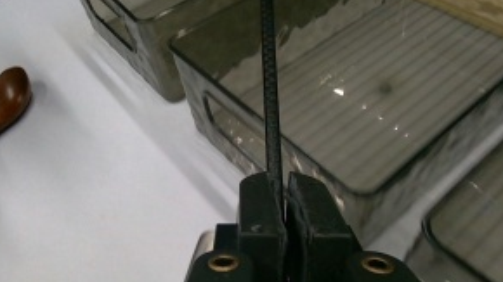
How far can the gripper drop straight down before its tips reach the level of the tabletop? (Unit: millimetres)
113
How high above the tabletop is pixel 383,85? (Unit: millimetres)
0
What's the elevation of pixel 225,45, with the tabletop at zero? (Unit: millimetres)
37
